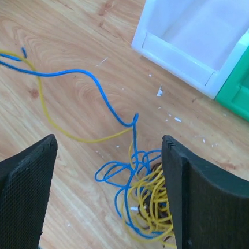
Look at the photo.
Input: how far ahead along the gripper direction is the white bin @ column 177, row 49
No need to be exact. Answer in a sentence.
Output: To be level with the white bin @ column 177, row 49, the gripper must still advance 15cm.
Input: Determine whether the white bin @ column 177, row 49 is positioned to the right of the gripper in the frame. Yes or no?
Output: Yes.
